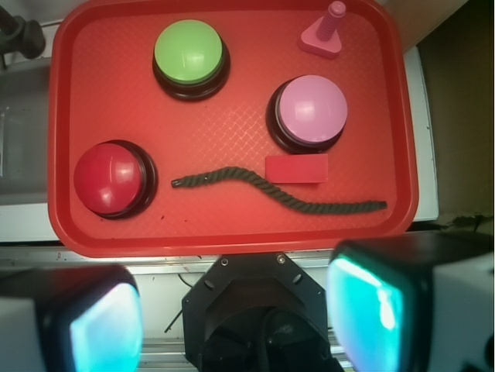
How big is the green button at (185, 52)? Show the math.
Real size ~ 6.8 cm
Endpoints: (155, 52), (221, 52)
Size in pixels = 221 - 155 = 66 px
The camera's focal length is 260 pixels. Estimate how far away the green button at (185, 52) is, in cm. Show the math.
Depth = focal length * real size / size in pixels = 260 * 6.8 / 66 = 26.8 cm
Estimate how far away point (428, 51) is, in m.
0.29
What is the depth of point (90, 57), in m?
0.29
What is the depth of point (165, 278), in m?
0.28
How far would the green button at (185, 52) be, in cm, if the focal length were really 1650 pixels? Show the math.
Depth = focal length * real size / size in pixels = 1650 * 6.8 / 66 = 170.0 cm
